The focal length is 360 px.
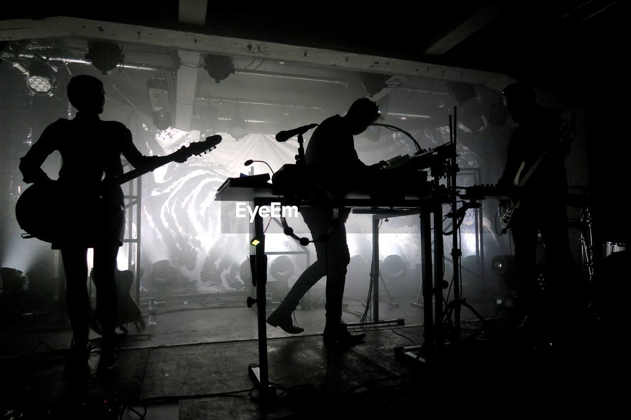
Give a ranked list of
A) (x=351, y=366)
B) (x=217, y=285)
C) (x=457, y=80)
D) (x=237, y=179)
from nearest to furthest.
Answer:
(x=237, y=179) → (x=351, y=366) → (x=457, y=80) → (x=217, y=285)

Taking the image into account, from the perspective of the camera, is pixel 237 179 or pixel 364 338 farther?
pixel 364 338

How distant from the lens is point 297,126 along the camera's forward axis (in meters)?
8.26

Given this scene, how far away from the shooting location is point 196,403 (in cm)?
168

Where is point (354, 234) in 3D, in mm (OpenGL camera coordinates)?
(965, -607, -8781)

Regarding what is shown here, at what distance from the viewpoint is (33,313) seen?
178 inches

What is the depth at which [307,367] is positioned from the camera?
7.16 ft

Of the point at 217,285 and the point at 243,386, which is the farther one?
the point at 217,285

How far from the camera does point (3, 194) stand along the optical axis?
548 centimetres

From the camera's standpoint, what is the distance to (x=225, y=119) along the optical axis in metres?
8.38

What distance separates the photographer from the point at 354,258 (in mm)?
8211

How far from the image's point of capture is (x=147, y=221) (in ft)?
24.1

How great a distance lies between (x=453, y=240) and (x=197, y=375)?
180 centimetres

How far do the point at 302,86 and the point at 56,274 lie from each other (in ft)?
18.0

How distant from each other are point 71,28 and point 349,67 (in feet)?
9.83

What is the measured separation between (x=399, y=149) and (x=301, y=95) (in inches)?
110

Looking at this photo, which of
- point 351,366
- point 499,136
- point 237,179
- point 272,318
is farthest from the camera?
point 499,136

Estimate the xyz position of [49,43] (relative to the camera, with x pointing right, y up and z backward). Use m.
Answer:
(-3.89, 2.43, -5.21)

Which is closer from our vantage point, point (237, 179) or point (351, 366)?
point (237, 179)

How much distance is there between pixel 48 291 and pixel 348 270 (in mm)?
5454

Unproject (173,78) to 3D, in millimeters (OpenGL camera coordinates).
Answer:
(-2554, 2381, -6426)

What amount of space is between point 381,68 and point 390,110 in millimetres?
3800

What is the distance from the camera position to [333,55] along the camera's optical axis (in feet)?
13.8
